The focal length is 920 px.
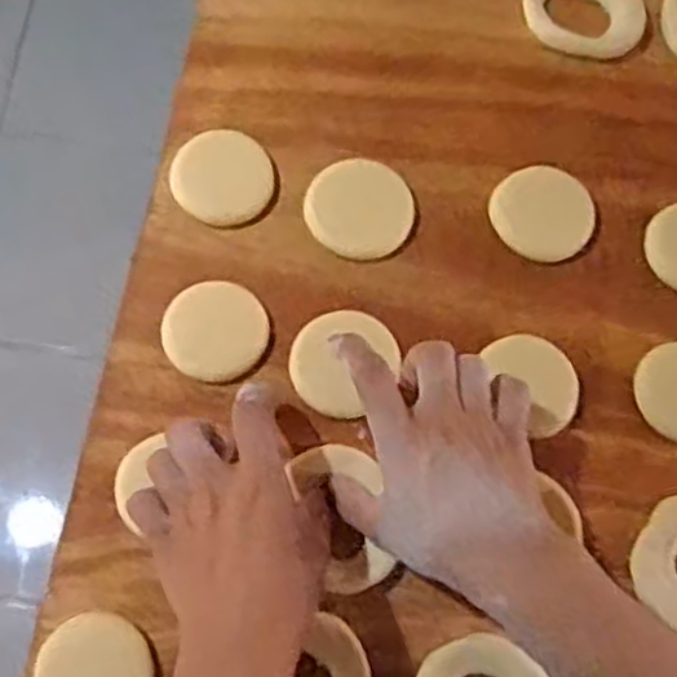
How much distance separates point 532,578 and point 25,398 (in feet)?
4.247

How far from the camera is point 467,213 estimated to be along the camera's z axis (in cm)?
61.8

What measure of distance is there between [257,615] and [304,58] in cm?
39.7

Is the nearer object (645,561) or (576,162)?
(645,561)

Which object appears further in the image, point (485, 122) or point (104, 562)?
point (485, 122)

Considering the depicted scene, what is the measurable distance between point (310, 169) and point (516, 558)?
0.301 meters

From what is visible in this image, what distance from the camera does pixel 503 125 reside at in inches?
25.71

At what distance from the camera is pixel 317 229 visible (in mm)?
602

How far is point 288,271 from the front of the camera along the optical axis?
59.8cm

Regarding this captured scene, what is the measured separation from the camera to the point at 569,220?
617 millimetres

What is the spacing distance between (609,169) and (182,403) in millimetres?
335

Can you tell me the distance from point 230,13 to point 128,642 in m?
0.431

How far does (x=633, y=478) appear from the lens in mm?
570

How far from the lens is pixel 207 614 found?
444 mm

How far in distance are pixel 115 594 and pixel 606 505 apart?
295mm

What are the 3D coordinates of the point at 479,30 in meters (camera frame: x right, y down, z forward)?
(0.102, -0.224, 0.669)

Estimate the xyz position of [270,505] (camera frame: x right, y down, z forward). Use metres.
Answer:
(-0.035, 0.085, 0.465)

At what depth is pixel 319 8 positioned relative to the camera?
0.665m

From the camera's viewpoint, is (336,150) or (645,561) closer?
(645,561)

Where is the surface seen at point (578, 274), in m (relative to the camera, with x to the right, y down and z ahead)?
(0.156, -0.042, 0.610)

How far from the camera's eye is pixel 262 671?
0.425m
